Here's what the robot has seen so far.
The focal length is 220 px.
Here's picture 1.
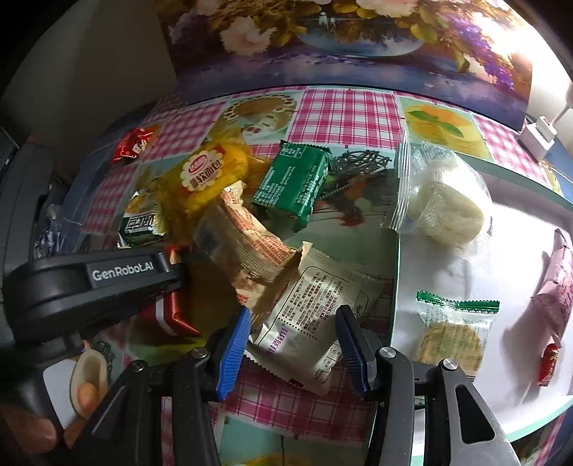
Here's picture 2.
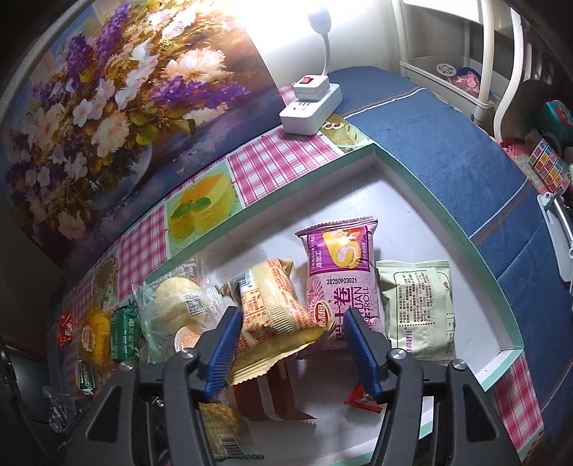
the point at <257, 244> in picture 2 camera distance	21.4cm.
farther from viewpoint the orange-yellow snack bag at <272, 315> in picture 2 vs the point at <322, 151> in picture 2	The point at <322, 151> in picture 2.
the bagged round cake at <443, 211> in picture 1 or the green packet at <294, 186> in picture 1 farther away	The green packet.
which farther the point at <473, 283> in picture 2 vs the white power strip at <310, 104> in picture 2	The white power strip at <310, 104> in picture 2.
